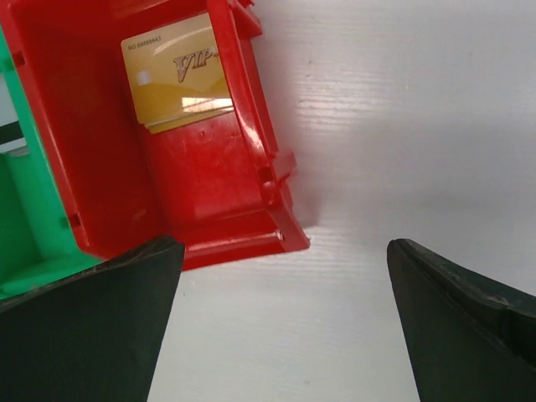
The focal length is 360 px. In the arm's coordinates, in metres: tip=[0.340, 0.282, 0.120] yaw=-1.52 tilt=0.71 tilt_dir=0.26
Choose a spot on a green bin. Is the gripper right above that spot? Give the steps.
Green bin: at (7, 247)
Going straight down, the gripper lands at: (312, 198)
Gap right in the image ≈ -0.231 m
Gap up in the image ≈ -0.042 m
Image right, in the arm's axes = (cos(yaw), sin(yaw)) = (cos(-1.52), sin(-1.52)) = (0.051, -0.999)
Image up, in the arm's axes = (-sin(yaw), cos(yaw)) = (0.999, 0.051)
Move = gap right × image right + gap up × image up = -0.231 × (0.051, -0.999) + (-0.042) × (0.999, 0.051) = (-0.054, 0.229) m
New position = tip + move = (0.340, 0.282) + (-0.054, 0.229) = (0.286, 0.511) m
Distance to move = √((-0.054)² + 0.229²) = 0.235 m
Lined up (within 0.02 m)? 0.235 ≥ 0.02, so no
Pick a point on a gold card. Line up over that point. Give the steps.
Gold card: at (172, 60)
Going straight down, the gripper lands at: (312, 198)
Gap right in the image ≈ -0.093 m
Gap up in the image ≈ 0.092 m
Image right, in the arm's axes = (cos(yaw), sin(yaw)) = (cos(-1.52), sin(-1.52)) = (0.051, -0.999)
Image up, in the arm's axes = (-sin(yaw), cos(yaw)) = (0.999, 0.051)
Move = gap right × image right + gap up × image up = -0.093 × (0.051, -0.999) + 0.092 × (0.999, 0.051) = (0.087, 0.098) m
New position = tip + move = (0.340, 0.282) + (0.087, 0.098) = (0.427, 0.380) m
Distance to move = √(0.087² + 0.098²) = 0.131 m
Already lined up (within 0.02 m)? 0.131 ≥ 0.02, so no
